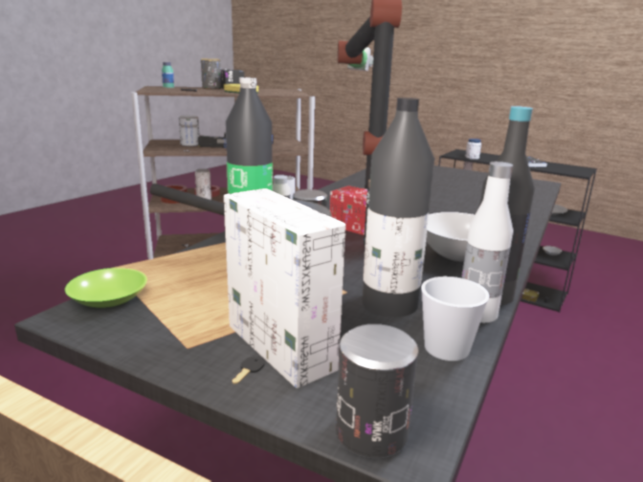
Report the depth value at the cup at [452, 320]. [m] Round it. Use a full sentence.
The cup at [452, 320] appears at a camera distance of 0.61 metres.

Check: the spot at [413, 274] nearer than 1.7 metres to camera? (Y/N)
Y

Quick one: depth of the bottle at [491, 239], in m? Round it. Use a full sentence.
The bottle at [491, 239] lies at roughly 0.69 metres from the camera.

